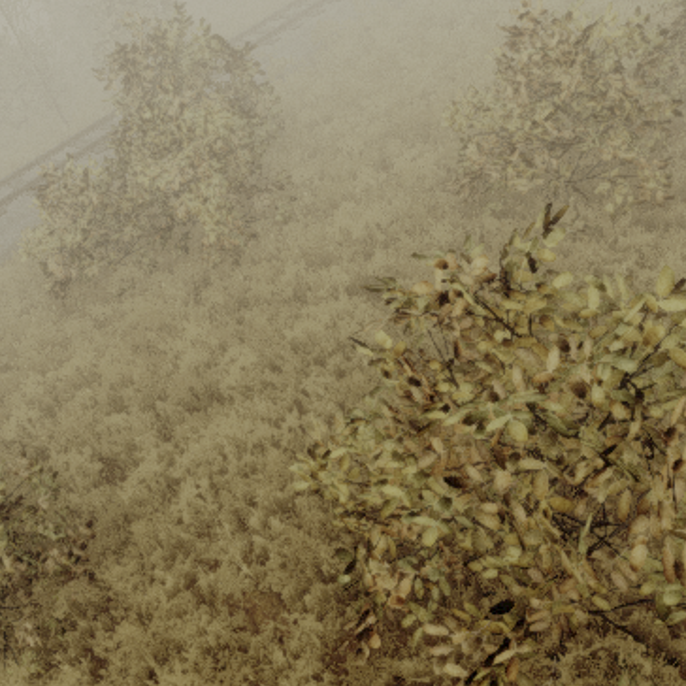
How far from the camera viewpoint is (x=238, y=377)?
287 inches

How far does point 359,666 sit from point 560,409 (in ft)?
9.17

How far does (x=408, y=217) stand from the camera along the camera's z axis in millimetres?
9415

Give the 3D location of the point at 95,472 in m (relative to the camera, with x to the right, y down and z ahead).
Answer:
(-2.98, 1.53, 6.90)

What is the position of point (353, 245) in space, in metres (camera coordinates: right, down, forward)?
(0.08, -1.46, 8.98)

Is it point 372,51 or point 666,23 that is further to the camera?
point 372,51

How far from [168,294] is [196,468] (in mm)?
3610

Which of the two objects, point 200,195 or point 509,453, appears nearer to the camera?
point 509,453

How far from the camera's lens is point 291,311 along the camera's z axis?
326 inches

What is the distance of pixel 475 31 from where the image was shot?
14.0 metres

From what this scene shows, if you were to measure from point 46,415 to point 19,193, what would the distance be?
26.7 ft

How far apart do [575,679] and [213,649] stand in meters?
2.88

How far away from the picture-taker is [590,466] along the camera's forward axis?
3.08 metres

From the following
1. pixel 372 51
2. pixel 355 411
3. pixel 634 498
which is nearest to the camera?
pixel 355 411

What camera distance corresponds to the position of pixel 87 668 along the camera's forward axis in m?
5.55

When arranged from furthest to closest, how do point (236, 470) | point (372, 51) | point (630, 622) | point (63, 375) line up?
point (372, 51) → point (63, 375) → point (236, 470) → point (630, 622)

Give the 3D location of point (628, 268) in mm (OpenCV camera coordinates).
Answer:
(3211, -910, 7663)

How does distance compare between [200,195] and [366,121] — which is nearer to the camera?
[200,195]

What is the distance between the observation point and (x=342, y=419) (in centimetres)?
417

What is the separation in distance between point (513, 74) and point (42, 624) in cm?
797

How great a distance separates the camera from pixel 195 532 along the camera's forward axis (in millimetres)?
6359

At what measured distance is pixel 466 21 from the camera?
14629 millimetres

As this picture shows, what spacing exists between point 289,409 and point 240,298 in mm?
2585
